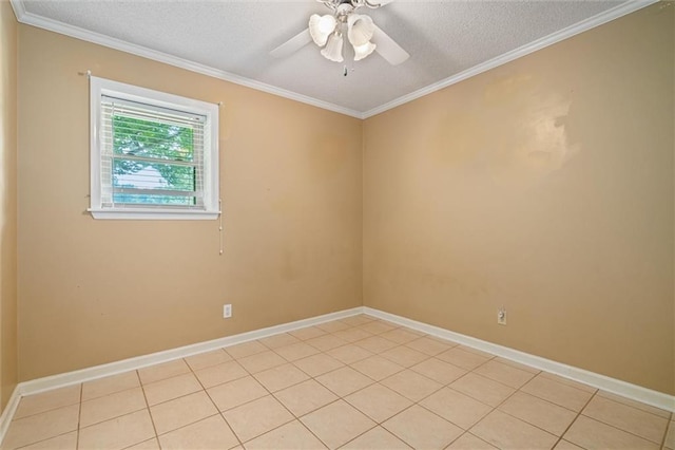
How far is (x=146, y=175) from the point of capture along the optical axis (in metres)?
2.55

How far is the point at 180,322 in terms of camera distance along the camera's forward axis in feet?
8.73

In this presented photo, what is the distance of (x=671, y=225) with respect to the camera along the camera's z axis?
188 cm

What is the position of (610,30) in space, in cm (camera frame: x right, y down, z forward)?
(181, -129, 210)

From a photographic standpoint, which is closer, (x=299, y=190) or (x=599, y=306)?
(x=599, y=306)

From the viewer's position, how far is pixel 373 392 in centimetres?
212

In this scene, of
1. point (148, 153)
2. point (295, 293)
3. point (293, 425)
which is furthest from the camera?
point (295, 293)

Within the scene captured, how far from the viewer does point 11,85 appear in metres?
1.91

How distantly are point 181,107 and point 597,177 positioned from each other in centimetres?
318

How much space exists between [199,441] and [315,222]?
7.45ft

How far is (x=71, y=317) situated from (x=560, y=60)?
3956 millimetres

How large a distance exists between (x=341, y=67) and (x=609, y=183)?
2.18m

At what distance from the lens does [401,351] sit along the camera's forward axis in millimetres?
2807

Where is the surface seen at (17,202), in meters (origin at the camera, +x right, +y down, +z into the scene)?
(-2.05, -0.14, 2.03)

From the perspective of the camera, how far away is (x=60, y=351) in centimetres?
218

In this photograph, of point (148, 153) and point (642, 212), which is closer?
point (642, 212)

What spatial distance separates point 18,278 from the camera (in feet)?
6.70

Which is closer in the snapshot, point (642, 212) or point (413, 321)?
point (642, 212)

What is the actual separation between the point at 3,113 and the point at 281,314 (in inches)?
98.1

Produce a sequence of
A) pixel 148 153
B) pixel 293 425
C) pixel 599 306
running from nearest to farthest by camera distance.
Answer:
pixel 293 425, pixel 599 306, pixel 148 153

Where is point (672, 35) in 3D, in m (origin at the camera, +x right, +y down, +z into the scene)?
(1.98, -1.12, 1.88)

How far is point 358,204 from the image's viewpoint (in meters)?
3.93

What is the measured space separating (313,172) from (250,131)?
809 millimetres
